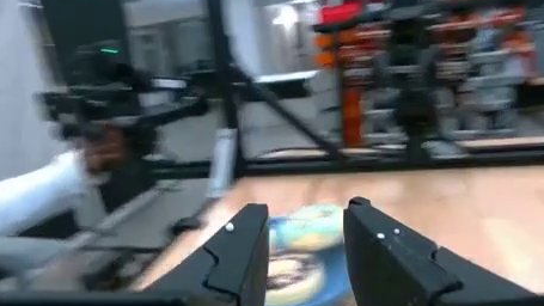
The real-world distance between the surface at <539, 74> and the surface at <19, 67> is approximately two hundred eighty-three centimetres.
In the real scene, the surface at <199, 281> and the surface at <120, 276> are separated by forty-four centimetres, point to point.
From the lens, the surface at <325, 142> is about seventy-seven centimetres away.
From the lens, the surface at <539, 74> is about one hundred ninety-six centimetres away.
